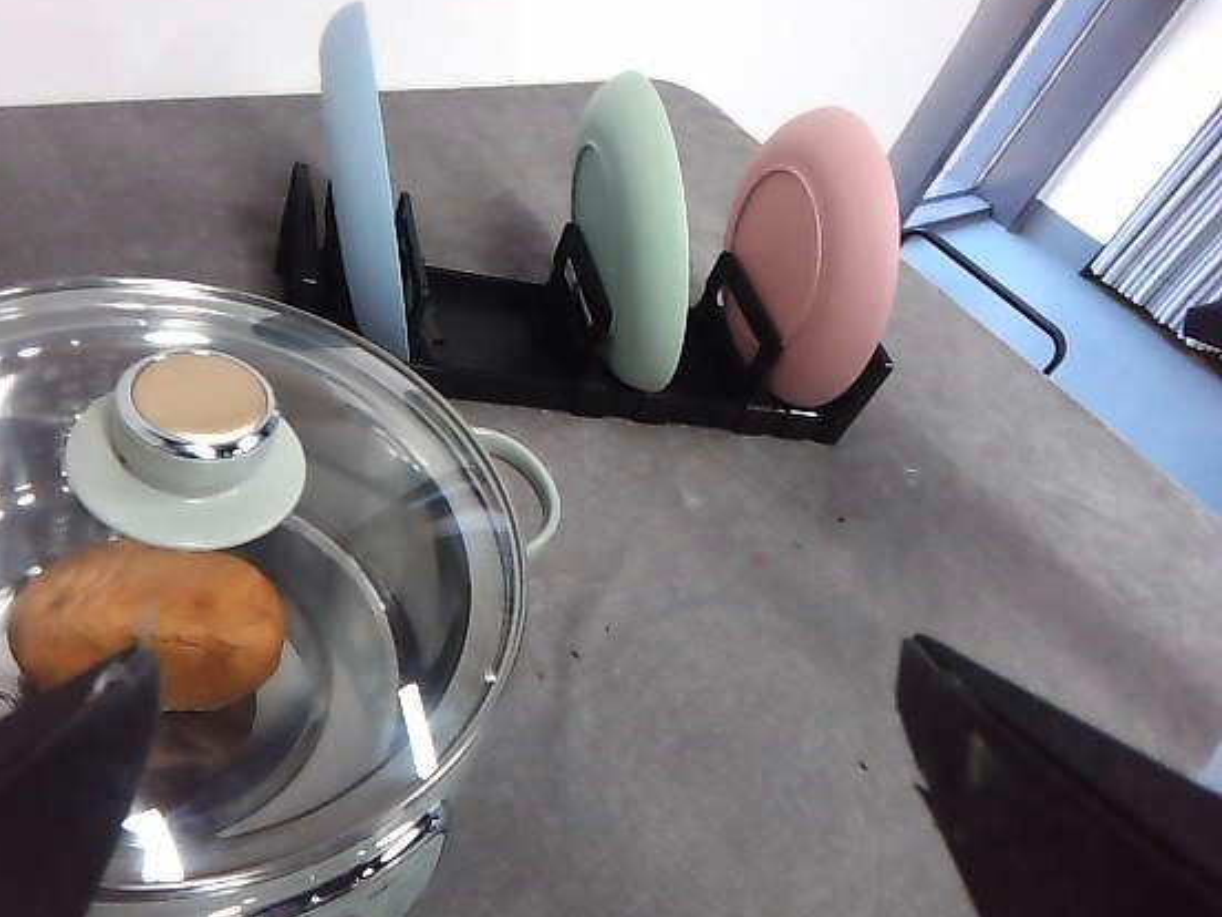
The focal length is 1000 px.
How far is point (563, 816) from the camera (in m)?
0.458
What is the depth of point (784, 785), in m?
0.511
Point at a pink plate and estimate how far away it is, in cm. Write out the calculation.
Position in the image: (811, 233)
Endpoints: (784, 126), (858, 374)
Size in pixels = sqrt((858 - 784)**2 + (374 - 126)**2) = 259 px
Real size ~ 17.6 cm
Depth = focal length * real size / size in pixels = 1000 * 17.6 / 259 = 68.0 cm
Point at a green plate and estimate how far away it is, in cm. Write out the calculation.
Position in the image: (629, 196)
Endpoints: (612, 80), (651, 389)
Size in pixels = sqrt((651 - 612)**2 + (389 - 80)**2) = 311 px
Real size ~ 19.4 cm
Depth = focal length * real size / size in pixels = 1000 * 19.4 / 311 = 62.4 cm
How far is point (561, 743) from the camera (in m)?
0.485
